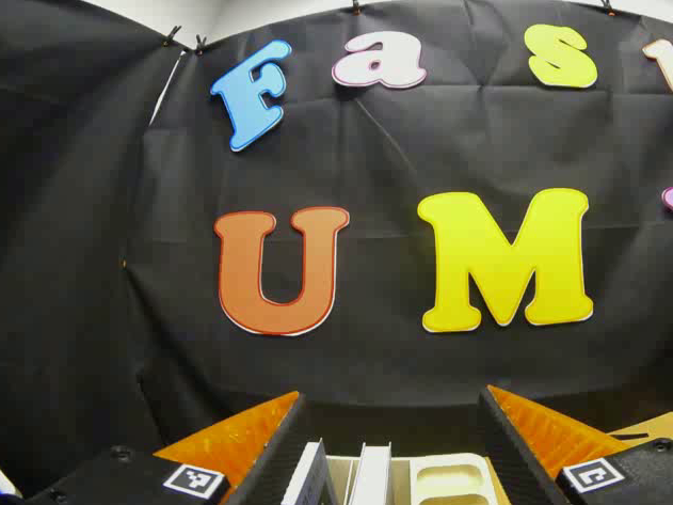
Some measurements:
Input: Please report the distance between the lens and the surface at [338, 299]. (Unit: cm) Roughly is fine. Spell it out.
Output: seventy centimetres
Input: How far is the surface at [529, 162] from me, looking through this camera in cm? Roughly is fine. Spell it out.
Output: sixty-four centimetres
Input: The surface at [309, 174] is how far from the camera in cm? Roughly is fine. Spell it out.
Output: seventy-seven centimetres
